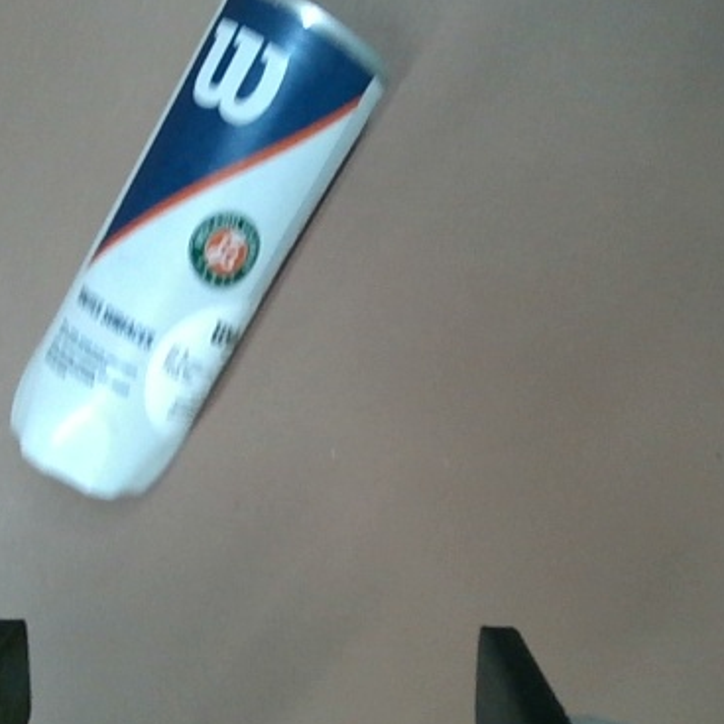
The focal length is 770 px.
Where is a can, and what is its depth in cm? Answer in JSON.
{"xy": [280, 89], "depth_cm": 28.4}
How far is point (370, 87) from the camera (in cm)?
29.9
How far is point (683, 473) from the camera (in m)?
0.409
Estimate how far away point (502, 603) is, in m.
0.420
